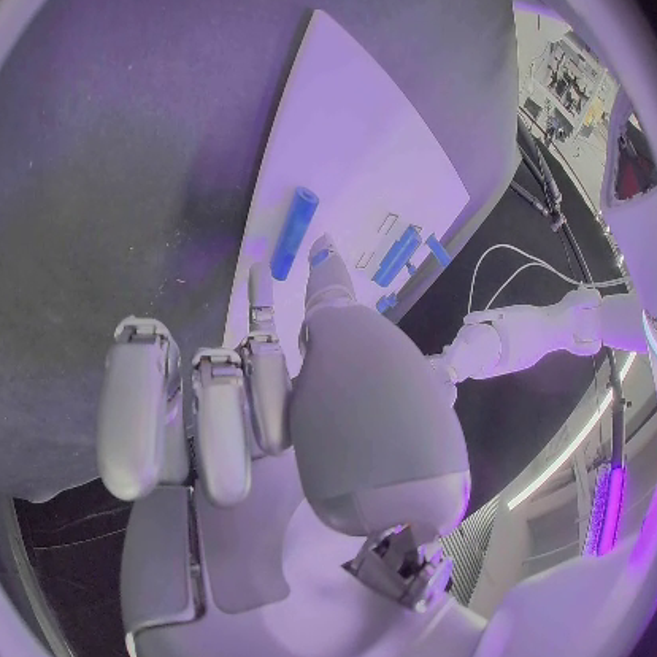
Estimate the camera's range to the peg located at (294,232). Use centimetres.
Roughly 11.8 cm.
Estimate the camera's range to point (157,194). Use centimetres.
Roughly 6.7 cm.
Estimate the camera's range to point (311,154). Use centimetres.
Roughly 10.3 cm.
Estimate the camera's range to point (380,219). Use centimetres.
Roughly 19.1 cm.
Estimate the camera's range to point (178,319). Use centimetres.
Roughly 12.7 cm.
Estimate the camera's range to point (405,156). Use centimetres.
Roughly 14.7 cm.
